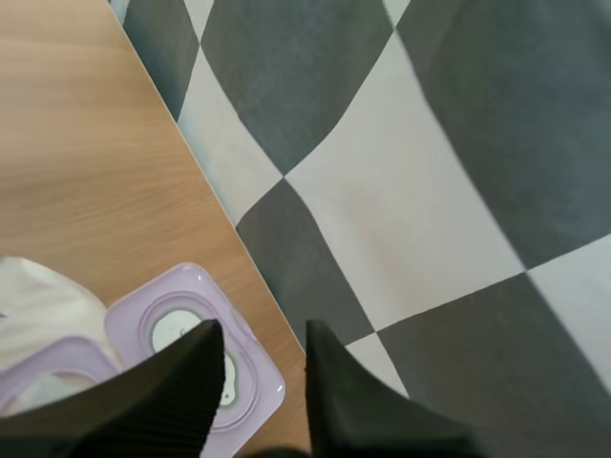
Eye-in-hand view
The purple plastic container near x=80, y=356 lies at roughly 18.8 centimeters from the camera.
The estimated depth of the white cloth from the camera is 20.5 centimeters.
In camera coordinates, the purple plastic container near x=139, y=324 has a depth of 21.0 centimeters.
